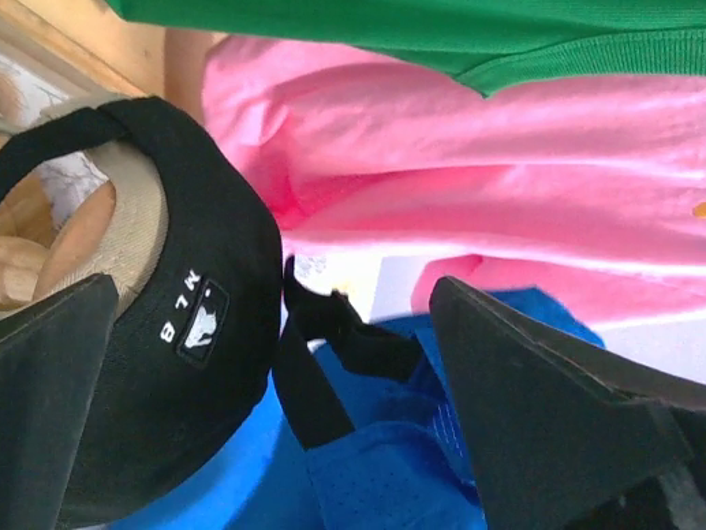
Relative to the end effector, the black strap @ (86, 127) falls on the left.
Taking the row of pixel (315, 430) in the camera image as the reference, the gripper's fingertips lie above it.
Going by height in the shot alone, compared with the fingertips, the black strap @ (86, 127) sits higher.
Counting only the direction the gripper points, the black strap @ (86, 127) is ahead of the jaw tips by 6 centimeters.
